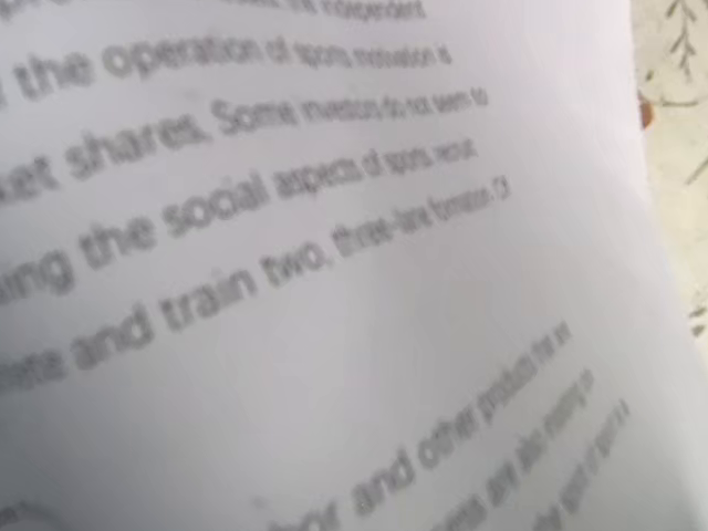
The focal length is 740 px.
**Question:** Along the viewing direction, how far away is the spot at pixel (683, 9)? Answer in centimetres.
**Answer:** 12.1 centimetres

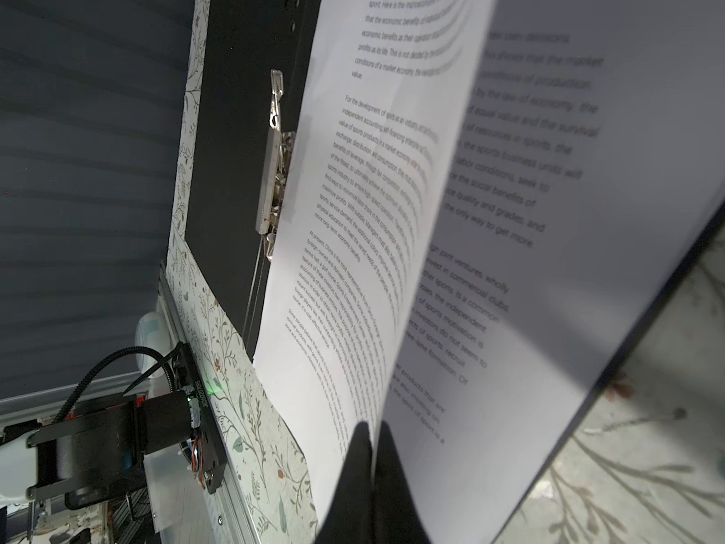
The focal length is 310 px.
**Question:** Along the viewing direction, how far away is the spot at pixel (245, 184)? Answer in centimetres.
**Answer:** 30.1 centimetres

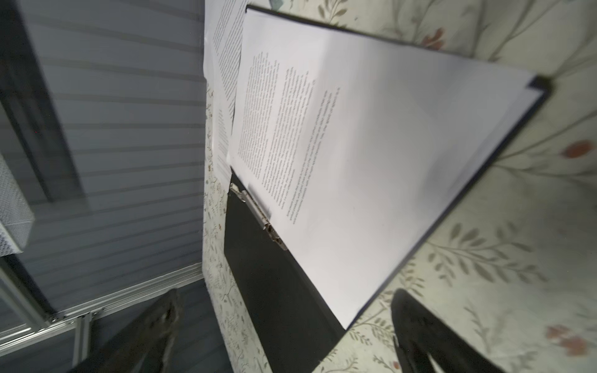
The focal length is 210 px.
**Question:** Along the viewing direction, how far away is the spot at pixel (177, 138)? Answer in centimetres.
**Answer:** 55.4 centimetres

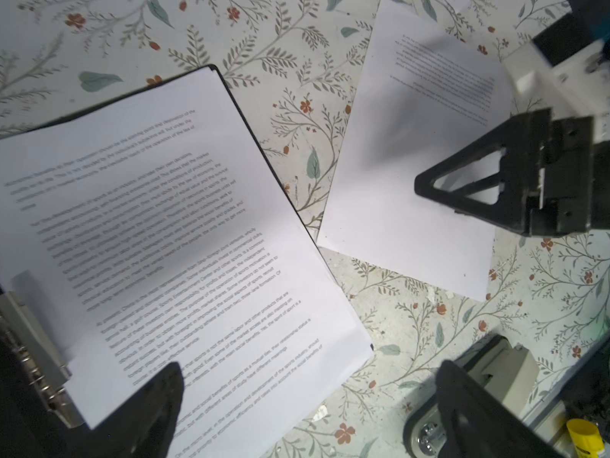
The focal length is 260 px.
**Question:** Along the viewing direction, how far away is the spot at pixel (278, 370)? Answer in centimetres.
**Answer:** 23.2 centimetres

